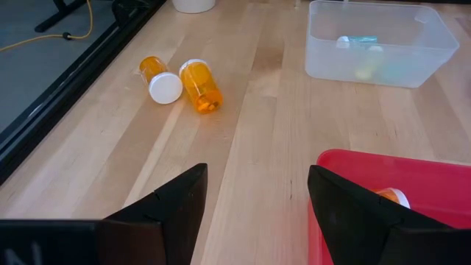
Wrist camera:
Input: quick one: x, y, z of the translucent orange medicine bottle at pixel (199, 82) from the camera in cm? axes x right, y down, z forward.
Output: (-5.1, -7.0, 31.5)
